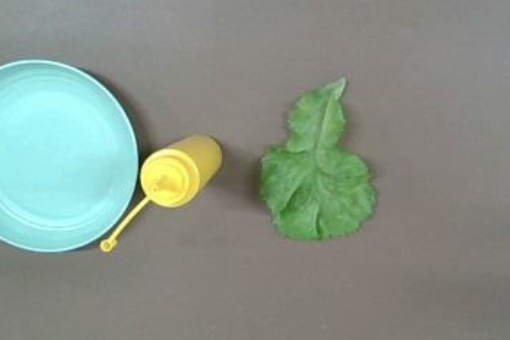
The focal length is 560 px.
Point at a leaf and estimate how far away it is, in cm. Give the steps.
Position in the image: (316, 189)
Edge pixels: (295, 107), (331, 236)
Apparent span = sqrt((331 - 295)**2 + (236 - 107)**2) = 134 px
True span ~ 14.1 cm
Distance = focal length * true span / apparent span = 560 * 14.1 / 134 = 58.9 cm
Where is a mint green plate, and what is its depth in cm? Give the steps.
Position in the image: (41, 140)
Edge pixels: (42, 61), (42, 251)
Apparent span = 251 - 61 = 190 px
True span ~ 19.8 cm
Distance = focal length * true span / apparent span = 560 * 19.8 / 190 = 58.4 cm
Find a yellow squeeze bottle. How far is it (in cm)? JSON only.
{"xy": [179, 169], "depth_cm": 43.7}
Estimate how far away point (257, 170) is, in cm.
59.0
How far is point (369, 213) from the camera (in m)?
0.581
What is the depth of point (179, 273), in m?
0.608
